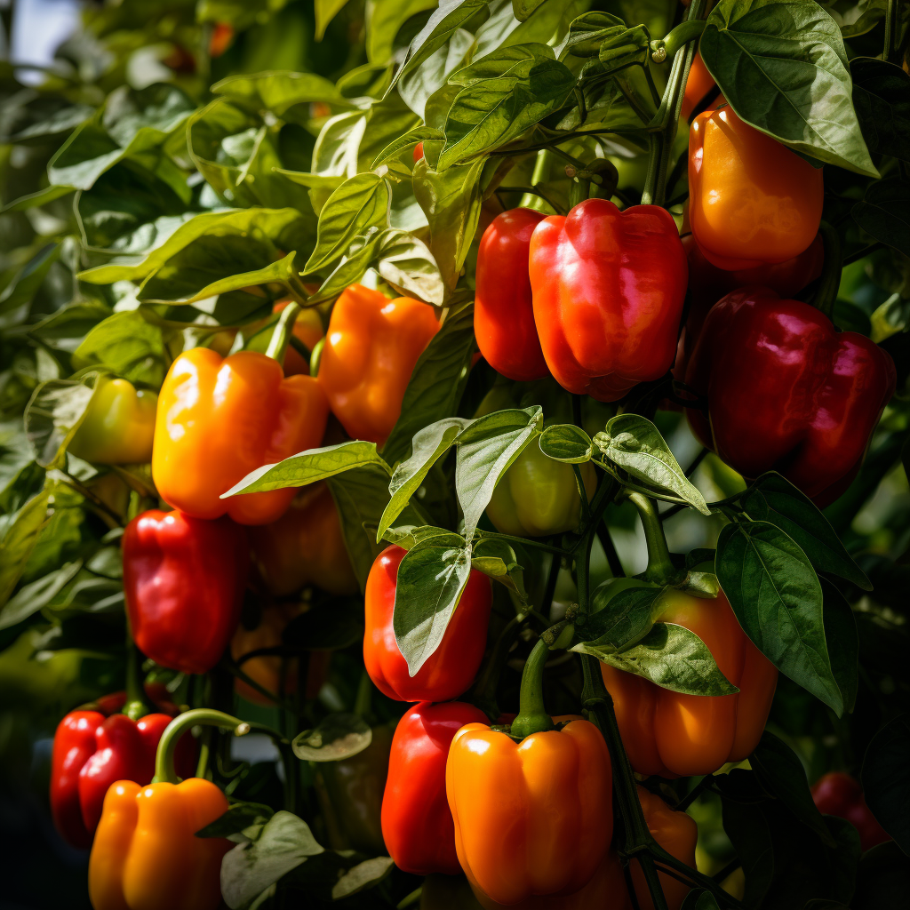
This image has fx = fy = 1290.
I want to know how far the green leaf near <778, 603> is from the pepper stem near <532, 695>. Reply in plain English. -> I get 128 mm.
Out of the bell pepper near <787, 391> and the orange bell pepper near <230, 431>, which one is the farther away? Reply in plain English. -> The orange bell pepper, I'd say.
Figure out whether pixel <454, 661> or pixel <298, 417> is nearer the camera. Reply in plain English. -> That's pixel <454, 661>.
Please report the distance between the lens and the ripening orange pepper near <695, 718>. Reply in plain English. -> The depth is 587 mm.
